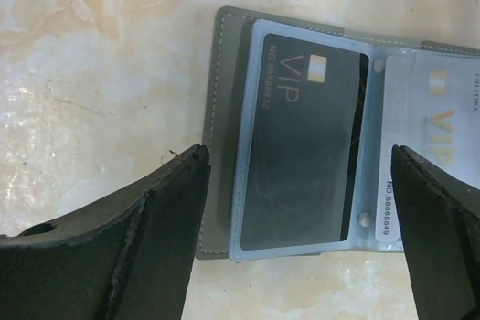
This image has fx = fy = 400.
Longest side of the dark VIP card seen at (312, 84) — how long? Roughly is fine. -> It measures roughly 84 millimeters.
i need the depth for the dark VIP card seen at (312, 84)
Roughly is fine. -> Roughly 164 millimeters.
